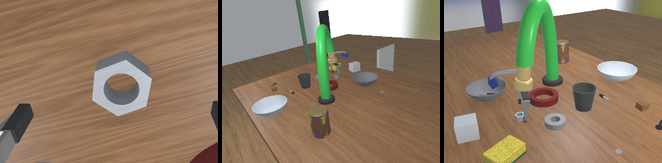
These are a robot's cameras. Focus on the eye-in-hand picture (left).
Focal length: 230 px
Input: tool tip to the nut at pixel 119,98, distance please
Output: About 0.015 m from the nut at pixel 119,98.
